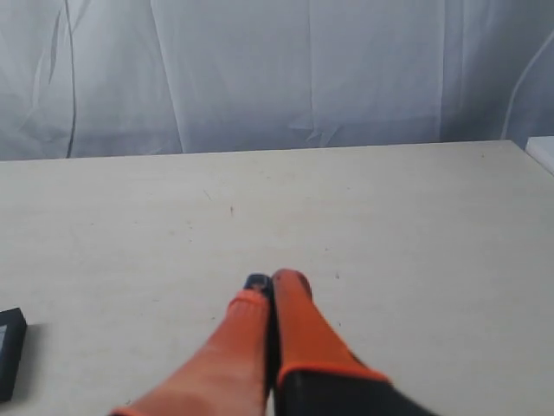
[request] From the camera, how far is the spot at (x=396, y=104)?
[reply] 73.7 centimeters
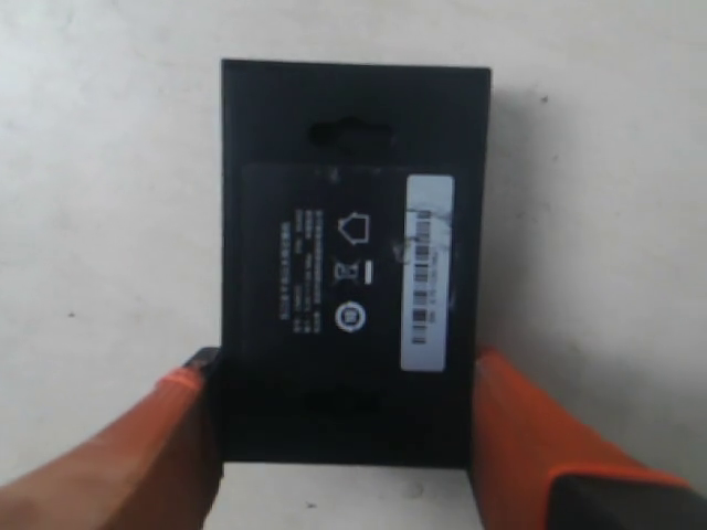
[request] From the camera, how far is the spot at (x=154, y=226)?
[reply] 13.9 centimeters
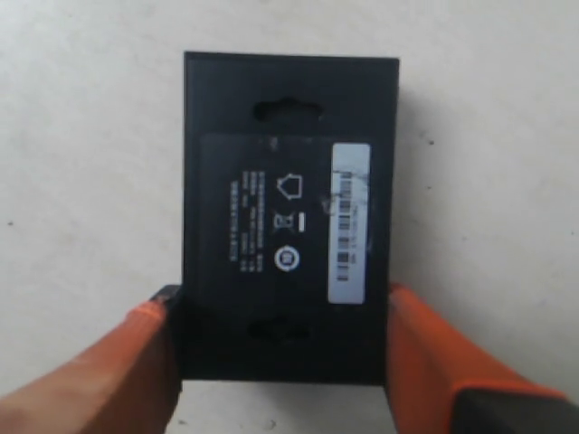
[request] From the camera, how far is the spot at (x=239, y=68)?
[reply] 10.6 centimeters
